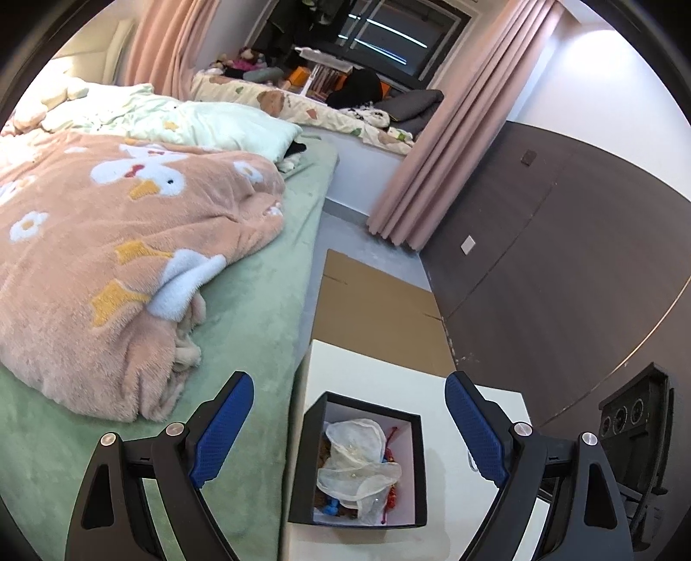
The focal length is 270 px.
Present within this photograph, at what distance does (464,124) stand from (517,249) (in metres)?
0.780

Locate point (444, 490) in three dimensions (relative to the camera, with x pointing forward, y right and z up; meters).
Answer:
(0.241, 0.115, -0.226)

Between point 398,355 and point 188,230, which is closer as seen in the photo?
point 188,230

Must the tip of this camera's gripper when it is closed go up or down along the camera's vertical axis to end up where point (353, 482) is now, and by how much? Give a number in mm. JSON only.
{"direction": "down", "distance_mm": 112}

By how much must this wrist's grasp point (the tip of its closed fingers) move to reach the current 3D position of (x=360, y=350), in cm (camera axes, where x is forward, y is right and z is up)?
(83.3, 4.8, -15.0)

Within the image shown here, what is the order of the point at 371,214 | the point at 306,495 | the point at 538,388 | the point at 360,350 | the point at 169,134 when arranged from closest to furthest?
the point at 306,495 → the point at 169,134 → the point at 538,388 → the point at 360,350 → the point at 371,214

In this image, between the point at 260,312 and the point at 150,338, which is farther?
the point at 260,312

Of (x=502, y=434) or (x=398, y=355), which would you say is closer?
(x=502, y=434)

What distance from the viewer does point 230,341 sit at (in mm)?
273

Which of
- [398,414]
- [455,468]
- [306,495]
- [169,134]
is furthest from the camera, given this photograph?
[169,134]

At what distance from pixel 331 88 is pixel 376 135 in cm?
84.8

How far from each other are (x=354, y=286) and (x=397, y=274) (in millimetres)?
378

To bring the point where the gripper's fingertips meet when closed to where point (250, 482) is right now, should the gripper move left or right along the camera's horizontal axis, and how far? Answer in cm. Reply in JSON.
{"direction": "left", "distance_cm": 8.4}

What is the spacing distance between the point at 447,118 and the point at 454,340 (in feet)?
3.863

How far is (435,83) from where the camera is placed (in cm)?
161.9

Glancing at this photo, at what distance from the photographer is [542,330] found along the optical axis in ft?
2.444

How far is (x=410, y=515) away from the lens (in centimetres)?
17.2

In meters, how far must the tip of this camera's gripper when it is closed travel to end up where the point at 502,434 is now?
0.081

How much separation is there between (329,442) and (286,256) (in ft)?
1.020

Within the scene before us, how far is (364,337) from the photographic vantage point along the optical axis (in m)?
1.021

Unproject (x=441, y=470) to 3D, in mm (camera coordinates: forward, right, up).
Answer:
(261, 114, -207)

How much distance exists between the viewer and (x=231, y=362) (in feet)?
0.839

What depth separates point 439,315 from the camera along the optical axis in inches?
54.37

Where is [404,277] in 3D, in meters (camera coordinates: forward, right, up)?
(1.503, 0.326, 0.130)

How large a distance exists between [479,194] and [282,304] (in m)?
1.449

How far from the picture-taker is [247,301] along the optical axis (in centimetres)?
32.5

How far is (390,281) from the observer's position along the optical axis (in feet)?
4.600
